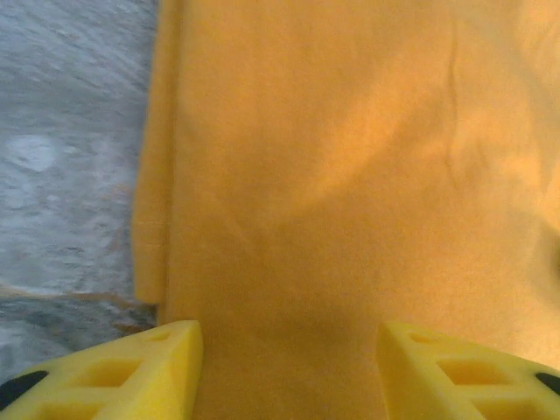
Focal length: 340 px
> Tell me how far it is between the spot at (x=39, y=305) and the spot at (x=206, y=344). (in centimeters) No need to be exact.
5cm
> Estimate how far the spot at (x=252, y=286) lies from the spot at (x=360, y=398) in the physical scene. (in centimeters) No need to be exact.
5cm
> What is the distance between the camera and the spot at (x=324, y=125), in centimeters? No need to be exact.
12cm
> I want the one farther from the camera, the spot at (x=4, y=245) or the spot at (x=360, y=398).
the spot at (x=360, y=398)
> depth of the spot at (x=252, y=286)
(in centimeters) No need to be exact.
11cm
